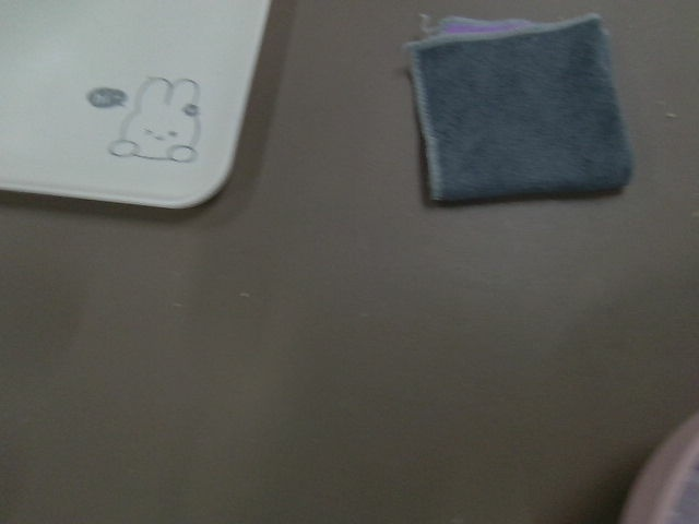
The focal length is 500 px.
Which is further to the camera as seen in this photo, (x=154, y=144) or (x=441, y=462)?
(x=154, y=144)

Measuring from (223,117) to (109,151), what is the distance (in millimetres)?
80

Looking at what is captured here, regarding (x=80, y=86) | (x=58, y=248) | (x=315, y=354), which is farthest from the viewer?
(x=80, y=86)

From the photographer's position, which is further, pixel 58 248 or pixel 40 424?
pixel 58 248

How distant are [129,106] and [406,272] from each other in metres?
0.223

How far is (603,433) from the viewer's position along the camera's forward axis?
274mm

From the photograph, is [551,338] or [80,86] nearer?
[551,338]

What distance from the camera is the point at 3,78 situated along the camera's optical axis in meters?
0.362

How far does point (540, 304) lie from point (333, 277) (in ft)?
0.402

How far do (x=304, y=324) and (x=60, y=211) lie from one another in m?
0.180

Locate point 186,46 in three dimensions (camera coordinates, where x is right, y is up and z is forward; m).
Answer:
(-0.117, 0.152, 0.358)

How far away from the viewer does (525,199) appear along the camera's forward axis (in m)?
0.313

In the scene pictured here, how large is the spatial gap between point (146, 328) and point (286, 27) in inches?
8.91

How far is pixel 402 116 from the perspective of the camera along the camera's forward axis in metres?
0.333

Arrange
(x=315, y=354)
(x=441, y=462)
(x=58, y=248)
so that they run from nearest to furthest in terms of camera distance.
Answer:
(x=441, y=462)
(x=315, y=354)
(x=58, y=248)

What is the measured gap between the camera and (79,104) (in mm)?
352

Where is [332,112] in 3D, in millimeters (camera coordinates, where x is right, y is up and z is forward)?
(-12, 99, 337)

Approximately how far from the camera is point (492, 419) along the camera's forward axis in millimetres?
280

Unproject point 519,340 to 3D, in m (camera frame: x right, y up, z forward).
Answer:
(0.097, -0.046, 0.291)

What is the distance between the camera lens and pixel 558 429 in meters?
0.277

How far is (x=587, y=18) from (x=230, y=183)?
0.849ft

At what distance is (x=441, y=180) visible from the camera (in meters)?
0.311

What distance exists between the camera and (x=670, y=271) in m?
0.295
